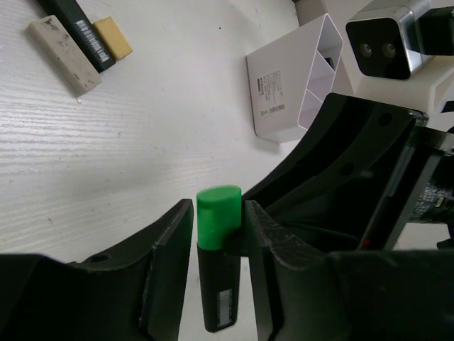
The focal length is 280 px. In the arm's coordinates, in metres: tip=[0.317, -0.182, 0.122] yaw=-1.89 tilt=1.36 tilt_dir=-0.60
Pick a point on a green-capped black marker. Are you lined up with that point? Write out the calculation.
Green-capped black marker: at (218, 202)
Where the gripper would land, going straight down: (105, 225)
Gap right in the picture ≈ -0.003 m
Gap up in the picture ≈ 0.000 m
Picture right, in the arm's axes = (cos(yaw), sin(yaw)) = (cos(-1.89), sin(-1.89)) = (-0.314, -0.949)
Picture up, in the arm's axes = (-sin(yaw), cos(yaw)) = (0.949, -0.314)
Move = gap right × picture right + gap up × picture up = -0.003 × (-0.314, -0.949) + 0.000 × (0.949, -0.314) = (0.001, 0.003) m
New position = tip + move = (0.317, -0.182) + (0.001, 0.003) = (0.318, -0.179) m
Distance to move = √(0.001² + 0.003²) = 0.003 m
Lined up (within 0.02 m)? 0.003 < 0.02, so yes
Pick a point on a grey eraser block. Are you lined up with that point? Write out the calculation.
Grey eraser block: at (47, 31)
Where the gripper would land, going straight down: (105, 225)
Gap right in the picture ≈ -0.071 m
Gap up in the picture ≈ 0.127 m
Picture right, in the arm's axes = (cos(yaw), sin(yaw)) = (cos(-1.89), sin(-1.89)) = (-0.314, -0.949)
Picture up, in the arm's axes = (-sin(yaw), cos(yaw)) = (0.949, -0.314)
Move = gap right × picture right + gap up × picture up = -0.071 × (-0.314, -0.949) + 0.127 × (0.949, -0.314) = (0.143, 0.028) m
New position = tip + move = (0.317, -0.182) + (0.143, 0.028) = (0.460, -0.154) m
Distance to move = √(0.143² + 0.028²) = 0.146 m
Lined up (within 0.02 m)? 0.146 ≥ 0.02, so no
